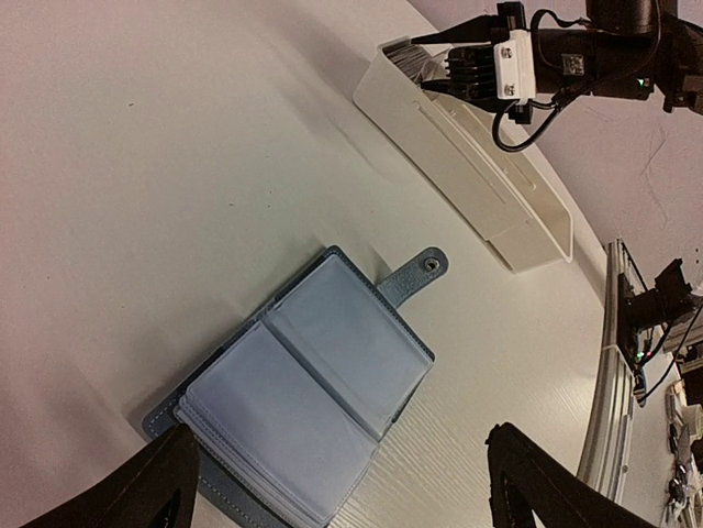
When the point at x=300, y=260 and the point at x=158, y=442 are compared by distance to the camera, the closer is the point at x=158, y=442.
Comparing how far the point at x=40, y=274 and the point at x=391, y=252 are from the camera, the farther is the point at x=391, y=252.
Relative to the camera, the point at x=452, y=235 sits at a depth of 32.7 centimeters.
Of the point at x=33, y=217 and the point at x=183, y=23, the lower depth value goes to the point at x=33, y=217.
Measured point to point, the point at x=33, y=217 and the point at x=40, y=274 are 3.3 centimeters apart.
